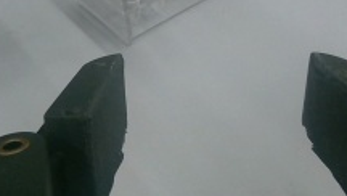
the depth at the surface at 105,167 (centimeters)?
8.3 cm.
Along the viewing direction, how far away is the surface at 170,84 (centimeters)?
25.5 cm.
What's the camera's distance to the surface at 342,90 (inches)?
3.2 in.
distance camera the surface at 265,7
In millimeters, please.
309 mm.
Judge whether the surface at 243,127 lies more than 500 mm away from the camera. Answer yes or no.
No.
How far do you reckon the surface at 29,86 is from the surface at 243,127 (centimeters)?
15.5 cm.
